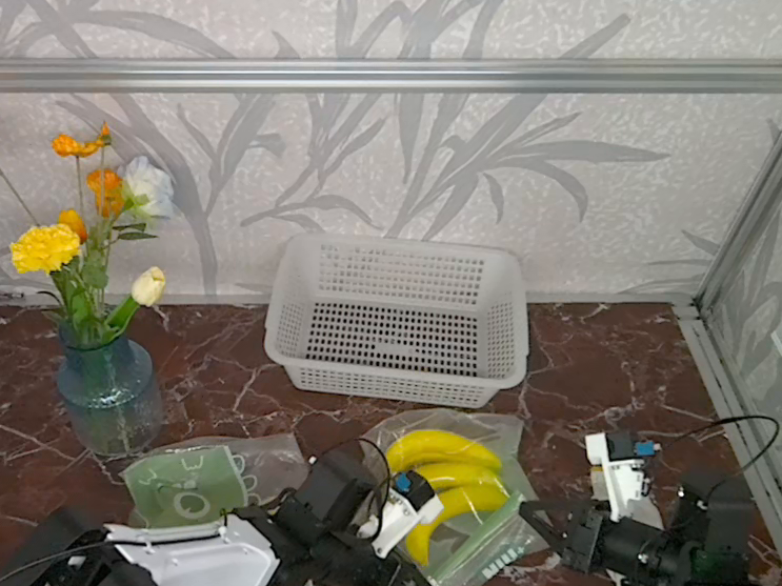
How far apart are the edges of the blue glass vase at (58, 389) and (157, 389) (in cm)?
12.2
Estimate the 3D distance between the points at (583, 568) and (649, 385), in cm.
46.6
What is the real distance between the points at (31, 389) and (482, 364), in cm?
66.3
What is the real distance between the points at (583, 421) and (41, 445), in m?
0.75
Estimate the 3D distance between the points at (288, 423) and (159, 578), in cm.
57.1
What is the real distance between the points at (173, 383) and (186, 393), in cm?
2.7
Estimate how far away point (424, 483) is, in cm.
80.8
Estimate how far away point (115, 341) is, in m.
0.93
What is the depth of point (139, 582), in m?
0.49
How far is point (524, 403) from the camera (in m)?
1.11
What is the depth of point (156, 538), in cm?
56.8
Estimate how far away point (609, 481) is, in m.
0.78
